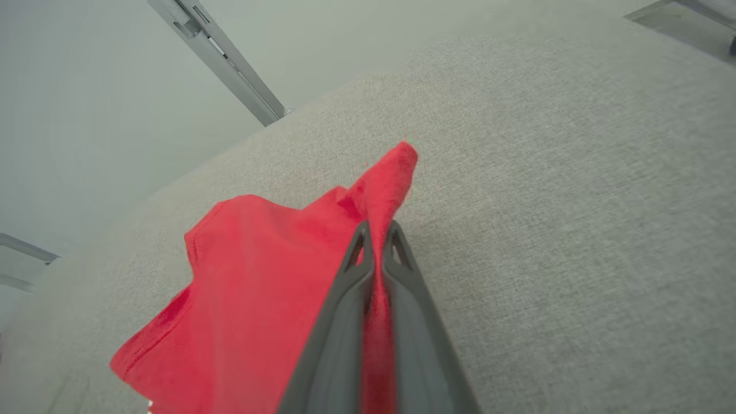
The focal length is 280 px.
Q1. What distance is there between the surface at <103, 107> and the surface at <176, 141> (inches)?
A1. roughly 6.3 in

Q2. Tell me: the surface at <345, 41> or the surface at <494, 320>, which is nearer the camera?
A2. the surface at <494, 320>

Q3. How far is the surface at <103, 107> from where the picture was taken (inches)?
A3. roughly 24.7 in

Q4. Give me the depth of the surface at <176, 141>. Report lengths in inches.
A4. roughly 28.2 in

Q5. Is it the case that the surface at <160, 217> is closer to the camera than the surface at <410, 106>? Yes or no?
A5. no

